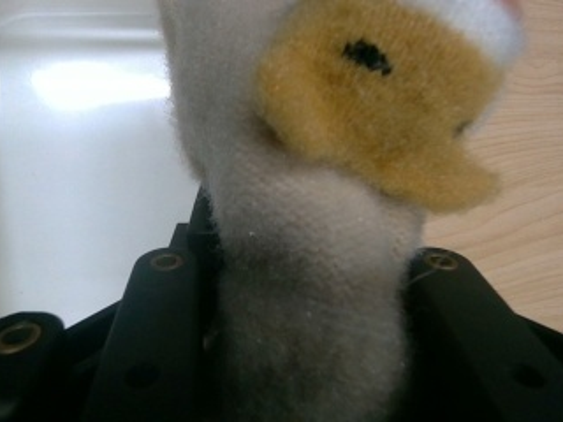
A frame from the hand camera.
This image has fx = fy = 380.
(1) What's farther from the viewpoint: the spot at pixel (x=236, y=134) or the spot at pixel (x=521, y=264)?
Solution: The spot at pixel (x=521, y=264).
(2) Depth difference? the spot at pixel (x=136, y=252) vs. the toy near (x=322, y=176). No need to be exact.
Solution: Roughly 15 cm.
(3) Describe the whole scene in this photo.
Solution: A fuzzy, knitted-looking item in greyish beige, with a mustard-yellow patch and some white at the top, fills the middle of the view between the black jaws of a gripper. Behind it are a glossy white surface on the left and a light wood-grain surface on the right.
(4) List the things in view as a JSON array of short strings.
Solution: ["fuzzy beige and yellow item", "black gripper jaws", "glossy white surface", "light wood-grain surface"]
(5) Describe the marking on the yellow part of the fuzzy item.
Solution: It has a small dark stitched-looking spot that resembles an eye.
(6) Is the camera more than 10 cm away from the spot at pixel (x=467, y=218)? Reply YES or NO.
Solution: YES.
